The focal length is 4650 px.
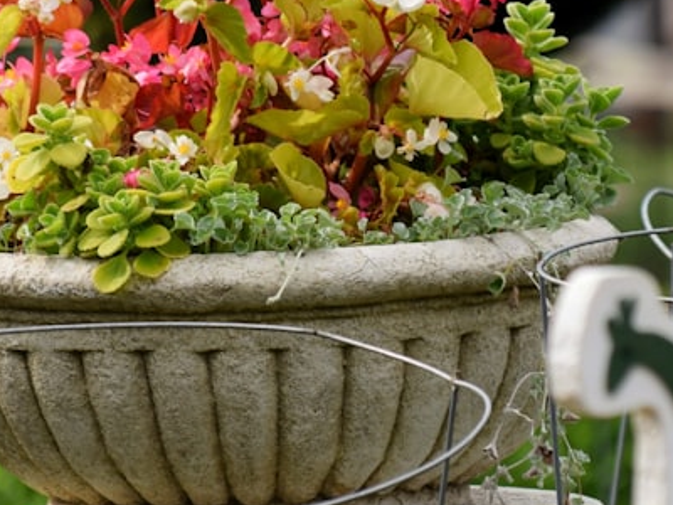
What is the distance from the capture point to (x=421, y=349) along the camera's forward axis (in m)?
5.47

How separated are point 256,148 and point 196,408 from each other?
0.36 m

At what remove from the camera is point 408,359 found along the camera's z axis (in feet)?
17.0

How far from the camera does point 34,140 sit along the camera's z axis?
536 cm

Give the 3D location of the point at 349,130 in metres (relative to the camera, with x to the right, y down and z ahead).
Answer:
(0.02, -0.15, 5.65)

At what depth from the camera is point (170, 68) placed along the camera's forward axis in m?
5.61

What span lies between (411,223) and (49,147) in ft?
1.77

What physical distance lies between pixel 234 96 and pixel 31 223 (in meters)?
0.28

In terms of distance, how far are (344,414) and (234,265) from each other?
0.91 feet

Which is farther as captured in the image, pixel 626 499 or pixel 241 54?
pixel 626 499

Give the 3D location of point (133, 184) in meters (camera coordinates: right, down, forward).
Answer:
(-0.23, -0.08, 5.34)

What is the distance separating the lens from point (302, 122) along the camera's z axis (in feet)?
18.1

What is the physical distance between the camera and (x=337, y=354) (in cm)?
535

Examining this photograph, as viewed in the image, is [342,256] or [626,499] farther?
[626,499]

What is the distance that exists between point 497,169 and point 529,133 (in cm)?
9

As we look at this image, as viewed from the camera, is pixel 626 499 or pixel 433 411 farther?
pixel 626 499

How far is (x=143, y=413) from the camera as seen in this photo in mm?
5343

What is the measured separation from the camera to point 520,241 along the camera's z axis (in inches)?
219

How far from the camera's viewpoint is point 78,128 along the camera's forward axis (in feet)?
17.6

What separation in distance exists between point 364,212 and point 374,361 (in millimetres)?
320

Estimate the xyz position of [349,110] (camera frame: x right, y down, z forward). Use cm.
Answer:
(2, -17, 556)
